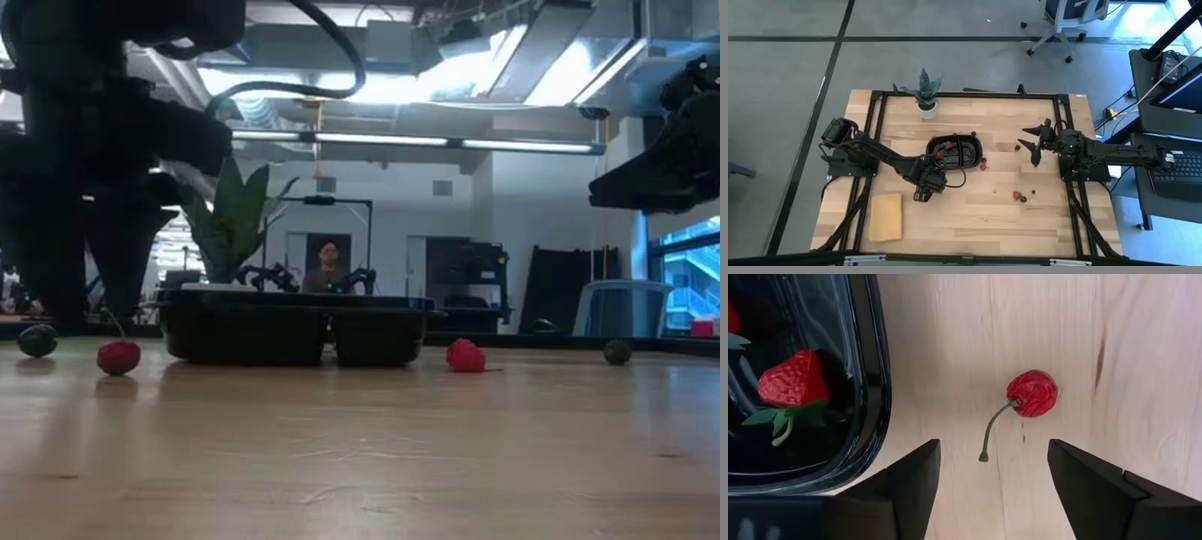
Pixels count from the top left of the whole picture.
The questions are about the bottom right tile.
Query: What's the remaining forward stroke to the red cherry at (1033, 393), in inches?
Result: Roughly 0.5in.
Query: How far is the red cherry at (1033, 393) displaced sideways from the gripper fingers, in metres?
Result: Around 0.021m to the right.
